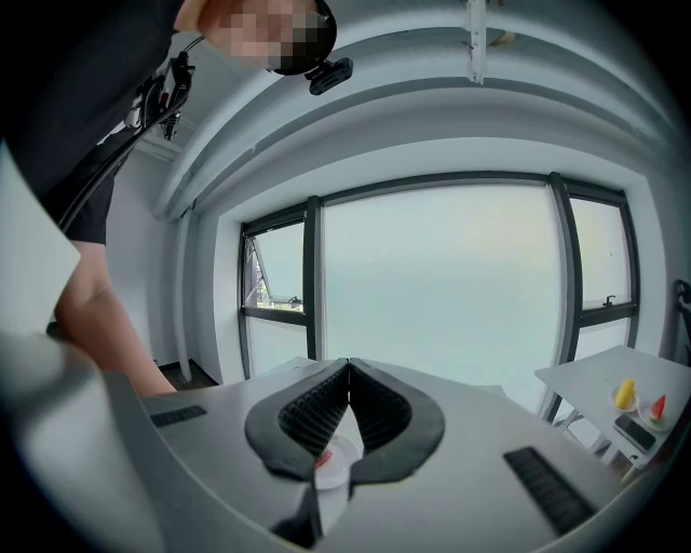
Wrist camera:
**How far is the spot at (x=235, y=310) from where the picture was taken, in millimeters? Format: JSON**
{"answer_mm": 1411}

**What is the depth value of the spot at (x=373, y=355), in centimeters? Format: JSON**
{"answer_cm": 98.9}

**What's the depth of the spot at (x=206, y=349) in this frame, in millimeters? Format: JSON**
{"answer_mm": 1347}

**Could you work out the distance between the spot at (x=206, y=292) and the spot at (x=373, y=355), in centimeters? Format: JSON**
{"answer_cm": 160.3}

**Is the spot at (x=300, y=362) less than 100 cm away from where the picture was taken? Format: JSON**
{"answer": true}

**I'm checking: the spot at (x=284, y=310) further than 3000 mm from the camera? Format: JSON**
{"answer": false}

